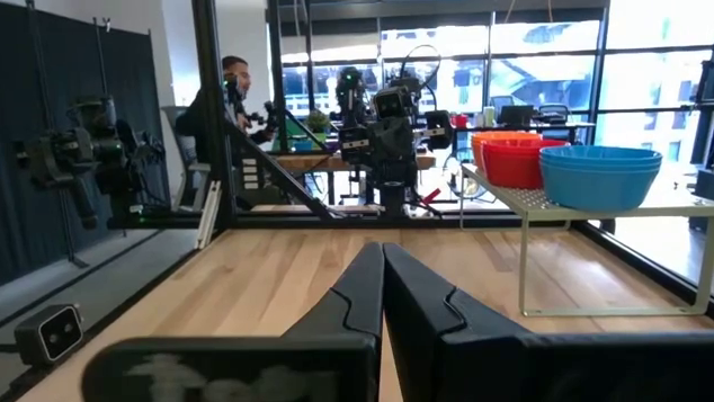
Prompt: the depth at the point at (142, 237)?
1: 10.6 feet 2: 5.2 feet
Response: 1

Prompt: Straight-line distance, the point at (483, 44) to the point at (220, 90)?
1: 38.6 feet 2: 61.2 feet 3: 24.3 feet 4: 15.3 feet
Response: 4

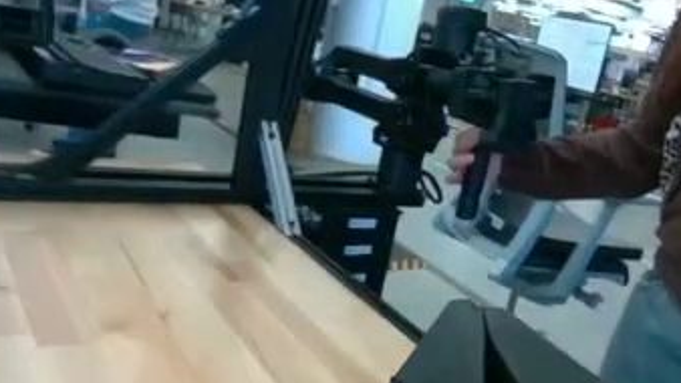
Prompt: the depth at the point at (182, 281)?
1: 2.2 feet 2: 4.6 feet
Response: 1

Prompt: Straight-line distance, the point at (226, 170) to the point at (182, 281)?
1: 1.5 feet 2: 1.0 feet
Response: 2

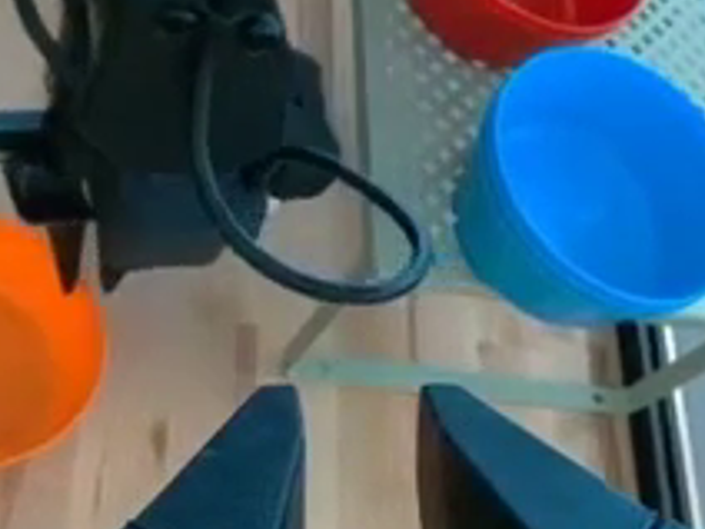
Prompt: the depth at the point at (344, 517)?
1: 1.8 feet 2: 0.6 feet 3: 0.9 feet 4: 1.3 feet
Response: 1

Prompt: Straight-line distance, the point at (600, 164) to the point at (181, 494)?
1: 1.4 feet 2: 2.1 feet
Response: 1

